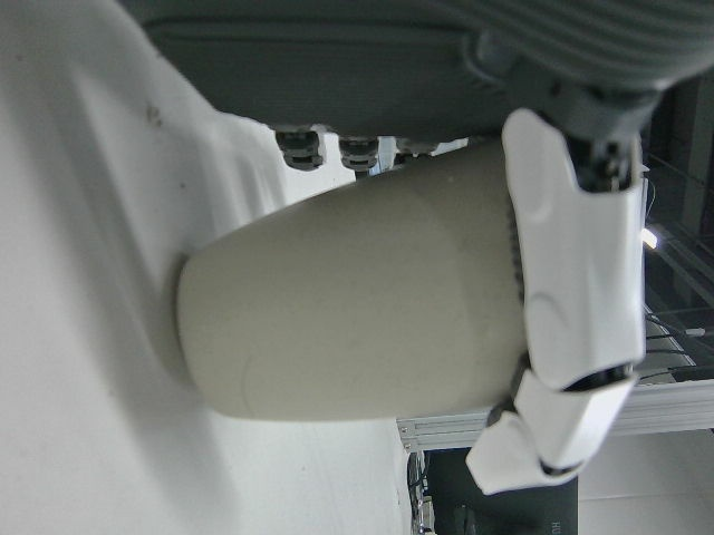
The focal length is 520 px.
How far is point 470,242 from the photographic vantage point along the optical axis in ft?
0.346

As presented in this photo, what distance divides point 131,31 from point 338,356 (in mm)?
108

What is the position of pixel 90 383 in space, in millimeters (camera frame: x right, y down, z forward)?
(-57, 25, 110)

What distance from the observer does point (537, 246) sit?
8.2 cm

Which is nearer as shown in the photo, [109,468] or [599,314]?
[599,314]

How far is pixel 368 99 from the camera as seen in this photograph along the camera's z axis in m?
0.086

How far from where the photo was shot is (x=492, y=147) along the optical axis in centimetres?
11.0

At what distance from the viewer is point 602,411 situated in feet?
0.280

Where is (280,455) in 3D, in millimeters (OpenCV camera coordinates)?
(-35, 84, 228)

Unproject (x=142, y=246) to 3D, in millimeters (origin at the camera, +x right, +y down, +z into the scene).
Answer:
(-57, -5, 137)

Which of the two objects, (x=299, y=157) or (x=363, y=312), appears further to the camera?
(x=299, y=157)

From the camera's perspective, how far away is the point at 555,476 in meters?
0.097

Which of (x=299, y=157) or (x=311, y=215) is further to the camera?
(x=299, y=157)

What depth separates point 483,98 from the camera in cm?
8.3

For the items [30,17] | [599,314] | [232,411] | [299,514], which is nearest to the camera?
[599,314]

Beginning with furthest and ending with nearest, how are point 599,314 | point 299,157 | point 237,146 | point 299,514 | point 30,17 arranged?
1. point 299,514
2. point 237,146
3. point 299,157
4. point 30,17
5. point 599,314

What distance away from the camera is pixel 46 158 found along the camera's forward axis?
0.105 m

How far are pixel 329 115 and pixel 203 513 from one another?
0.124m

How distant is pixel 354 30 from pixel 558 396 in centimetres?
6.6

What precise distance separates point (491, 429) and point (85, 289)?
0.304ft

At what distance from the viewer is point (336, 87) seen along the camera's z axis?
8.3 centimetres
